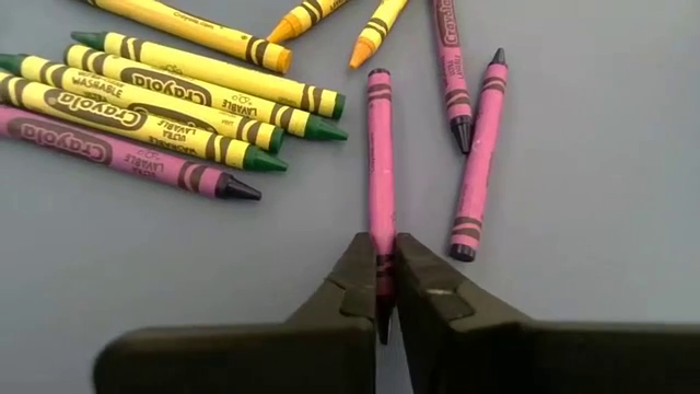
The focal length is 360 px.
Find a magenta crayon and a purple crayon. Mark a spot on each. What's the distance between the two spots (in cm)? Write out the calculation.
Magenta crayon: at (383, 204), depth ≈ 11.3 cm
Purple crayon: at (132, 159), depth ≈ 10.5 cm
Gap in the image plane ≈ 7.5 cm
Depth gap = 11.3 − 10.5 = 0.8 cm
Total distance = √(gap in the image plane² + depth gap²) = √(7.5² + 0.8²) = 7.5 cm
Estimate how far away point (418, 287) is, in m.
0.07
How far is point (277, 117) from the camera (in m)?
0.12
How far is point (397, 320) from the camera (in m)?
0.11
